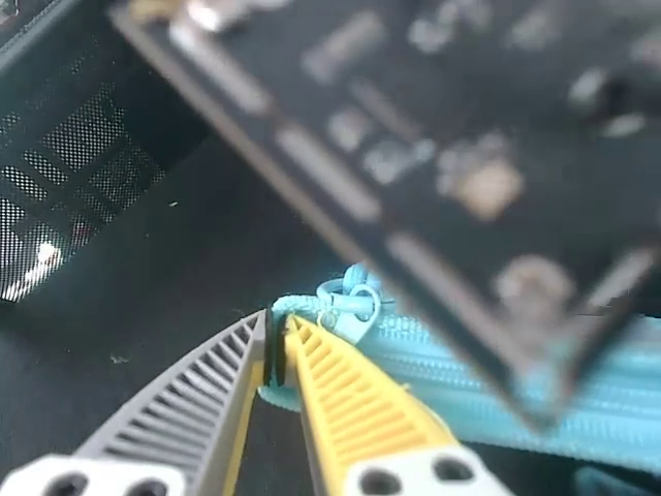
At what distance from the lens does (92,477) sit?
68 millimetres

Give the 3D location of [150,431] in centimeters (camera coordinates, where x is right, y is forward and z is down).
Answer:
(-3.0, 8.2, 3.3)

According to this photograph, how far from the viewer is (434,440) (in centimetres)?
7.9

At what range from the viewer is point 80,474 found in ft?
0.226

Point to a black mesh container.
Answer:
(72, 186)

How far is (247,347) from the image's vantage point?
110 millimetres

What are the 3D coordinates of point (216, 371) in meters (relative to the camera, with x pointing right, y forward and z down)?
(-0.022, 0.101, 0.028)

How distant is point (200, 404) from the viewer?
0.292 ft

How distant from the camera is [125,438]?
0.081 metres

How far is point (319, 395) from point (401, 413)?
0.058 ft

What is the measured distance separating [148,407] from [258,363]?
31 millimetres

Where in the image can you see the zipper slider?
[353, 300]

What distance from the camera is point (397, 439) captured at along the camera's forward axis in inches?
3.12

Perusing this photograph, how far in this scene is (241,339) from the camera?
118 mm

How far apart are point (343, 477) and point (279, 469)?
9.82 inches
